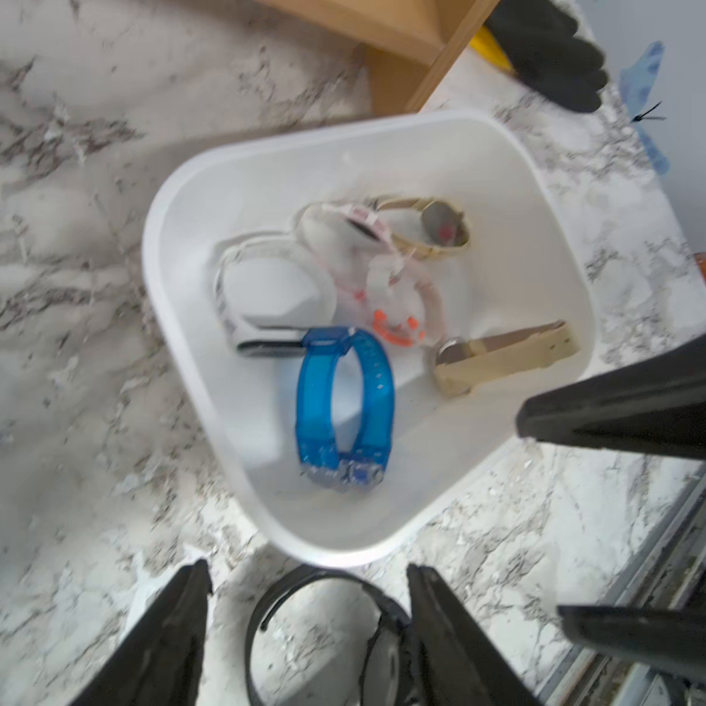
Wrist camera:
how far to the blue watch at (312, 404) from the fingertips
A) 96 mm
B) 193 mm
A)
